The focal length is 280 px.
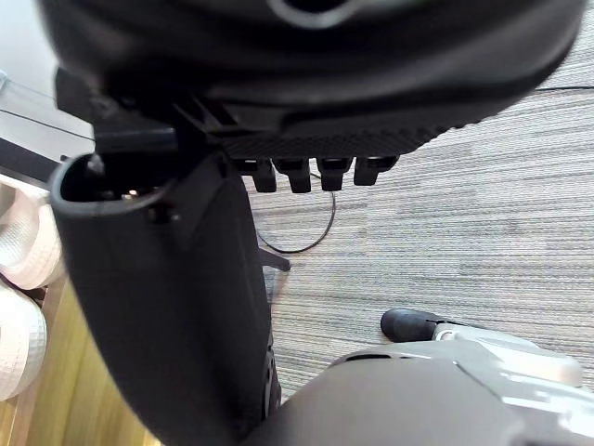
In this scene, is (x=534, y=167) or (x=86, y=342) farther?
(x=534, y=167)

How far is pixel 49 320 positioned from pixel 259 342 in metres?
0.290

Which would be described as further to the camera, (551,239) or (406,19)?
(551,239)

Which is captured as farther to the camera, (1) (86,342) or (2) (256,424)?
(1) (86,342)

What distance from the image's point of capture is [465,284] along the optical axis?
20.21 inches

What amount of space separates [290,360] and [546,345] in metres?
0.463

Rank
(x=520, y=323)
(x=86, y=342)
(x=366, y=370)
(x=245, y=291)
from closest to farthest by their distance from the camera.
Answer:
(x=245, y=291)
(x=366, y=370)
(x=86, y=342)
(x=520, y=323)

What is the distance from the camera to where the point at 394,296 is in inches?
21.92

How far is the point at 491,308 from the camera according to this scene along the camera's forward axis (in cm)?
48.9

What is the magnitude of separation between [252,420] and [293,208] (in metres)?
0.654

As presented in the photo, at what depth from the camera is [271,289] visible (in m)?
0.678

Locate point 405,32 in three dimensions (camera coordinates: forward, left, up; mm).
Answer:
(39, -15, 28)

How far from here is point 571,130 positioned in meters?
0.511

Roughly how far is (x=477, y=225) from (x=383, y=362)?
538mm

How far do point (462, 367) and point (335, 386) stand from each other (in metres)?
0.046

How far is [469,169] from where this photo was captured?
565 mm

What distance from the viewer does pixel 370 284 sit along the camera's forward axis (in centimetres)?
58.3

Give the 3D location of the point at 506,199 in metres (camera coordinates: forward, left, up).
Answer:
(0.524, -0.384, 0.052)

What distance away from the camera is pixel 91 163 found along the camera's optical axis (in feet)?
0.188

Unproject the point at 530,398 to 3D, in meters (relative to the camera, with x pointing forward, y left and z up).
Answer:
(0.073, -0.061, -0.045)

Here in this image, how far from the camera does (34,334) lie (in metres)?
0.231

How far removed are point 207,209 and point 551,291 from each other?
607mm

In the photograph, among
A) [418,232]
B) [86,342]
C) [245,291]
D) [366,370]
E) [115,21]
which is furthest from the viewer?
[418,232]
